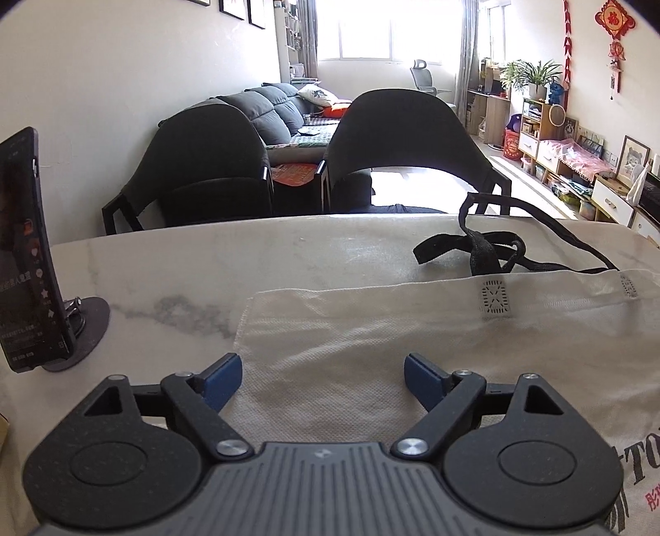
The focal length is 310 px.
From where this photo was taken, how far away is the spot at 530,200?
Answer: 79.9 inches
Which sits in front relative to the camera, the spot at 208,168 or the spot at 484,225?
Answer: the spot at 484,225
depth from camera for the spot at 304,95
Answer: 105.4 inches
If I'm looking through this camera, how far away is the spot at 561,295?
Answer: 6.6 inches
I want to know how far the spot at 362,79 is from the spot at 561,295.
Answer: 189.2 inches
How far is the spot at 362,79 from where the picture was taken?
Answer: 150.8 inches
